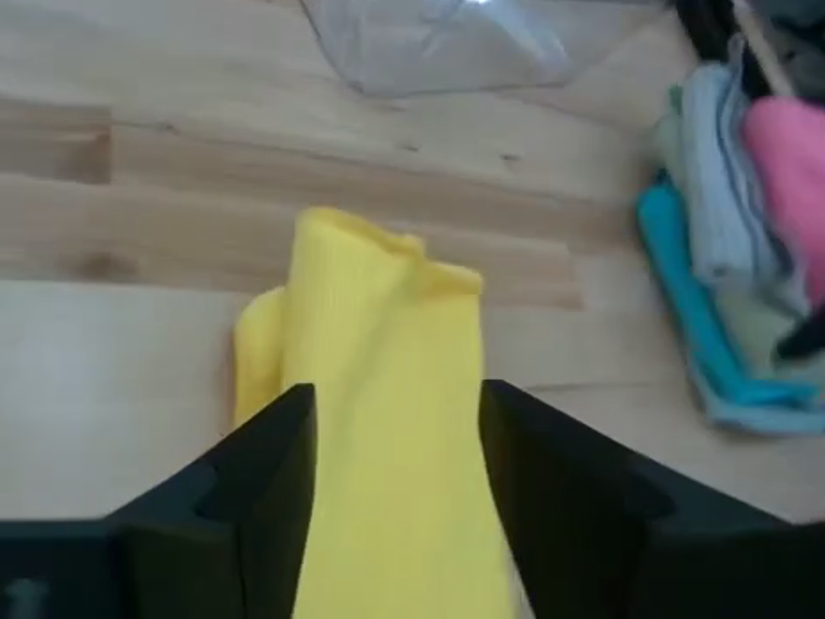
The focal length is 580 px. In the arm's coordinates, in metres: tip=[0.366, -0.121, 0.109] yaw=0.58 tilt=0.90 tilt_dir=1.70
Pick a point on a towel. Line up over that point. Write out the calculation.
Towel: pixel (380, 337)
Spot straight below the gripper: (214, 485)
Gap right in the image ≈ 0.049 m
Gap up in the image ≈ 0.054 m
Image right, in the arm's axes = (cos(yaw), sin(yaw)) = (cos(0.58), sin(0.58)) = (0.836, 0.548)
Image up, in the arm's axes = (-sin(yaw), cos(yaw)) = (-0.548, 0.836)
Move = gap right * image right + gap up * image up = 0.049 * (0.836, 0.548) + 0.054 * (-0.548, 0.836) = (0.011, 0.072) m
Target = tip + move = (0.366, -0.121) + (0.011, 0.072) = (0.377, -0.049) m
Length of the move = sqrt(0.011^2 + 0.072^2) = 0.073 m
Lined up before the move (within 0.02 m)? 0.073 >= 0.02, so no
